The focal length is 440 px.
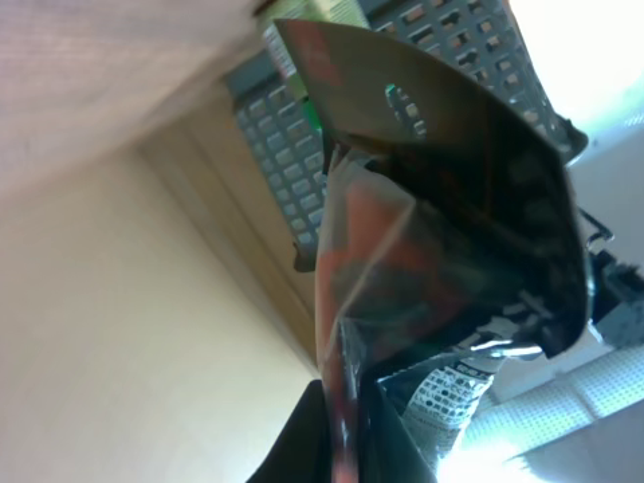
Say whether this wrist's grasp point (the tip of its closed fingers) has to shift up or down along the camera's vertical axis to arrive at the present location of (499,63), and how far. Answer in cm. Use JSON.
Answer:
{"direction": "up", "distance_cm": 23.5}

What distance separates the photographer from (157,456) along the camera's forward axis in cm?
62.4

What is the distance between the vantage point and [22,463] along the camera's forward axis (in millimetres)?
464

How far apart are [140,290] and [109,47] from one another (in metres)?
0.633

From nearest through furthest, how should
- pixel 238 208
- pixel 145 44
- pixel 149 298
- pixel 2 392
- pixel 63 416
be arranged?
pixel 145 44 < pixel 2 392 < pixel 63 416 < pixel 149 298 < pixel 238 208

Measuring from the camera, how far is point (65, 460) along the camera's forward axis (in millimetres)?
504

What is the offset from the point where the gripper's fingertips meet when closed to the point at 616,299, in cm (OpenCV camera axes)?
(27.9, 2.2, 30.7)

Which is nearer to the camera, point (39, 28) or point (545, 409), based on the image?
point (39, 28)

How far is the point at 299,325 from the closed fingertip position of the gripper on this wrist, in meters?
1.062

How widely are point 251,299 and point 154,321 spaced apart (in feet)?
1.225

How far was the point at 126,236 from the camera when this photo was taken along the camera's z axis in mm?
785

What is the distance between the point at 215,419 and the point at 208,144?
54.3 cm

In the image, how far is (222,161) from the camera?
950 mm

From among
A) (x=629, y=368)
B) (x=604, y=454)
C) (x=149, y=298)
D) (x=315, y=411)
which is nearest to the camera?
(x=315, y=411)

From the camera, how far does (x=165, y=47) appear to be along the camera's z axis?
0.234 m

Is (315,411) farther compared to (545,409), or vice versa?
(545,409)

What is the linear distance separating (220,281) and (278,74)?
0.594 meters

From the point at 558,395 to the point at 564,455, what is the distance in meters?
0.301

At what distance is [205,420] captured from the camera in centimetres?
74.9

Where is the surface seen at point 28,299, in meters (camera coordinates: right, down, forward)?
(-0.362, 0.072, 0.558)

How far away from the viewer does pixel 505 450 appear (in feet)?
7.156

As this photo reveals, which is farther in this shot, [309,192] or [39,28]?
[309,192]

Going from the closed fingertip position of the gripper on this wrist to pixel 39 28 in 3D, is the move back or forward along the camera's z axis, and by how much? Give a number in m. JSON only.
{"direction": "forward", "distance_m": 0.037}

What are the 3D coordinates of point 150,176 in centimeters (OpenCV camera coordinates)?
(-36.3, -13.9, 94.8)

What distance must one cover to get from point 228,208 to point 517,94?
26.90 inches

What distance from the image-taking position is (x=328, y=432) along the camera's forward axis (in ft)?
0.234

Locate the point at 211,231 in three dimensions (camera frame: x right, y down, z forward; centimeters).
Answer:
(-25.6, -2.4, 103.1)
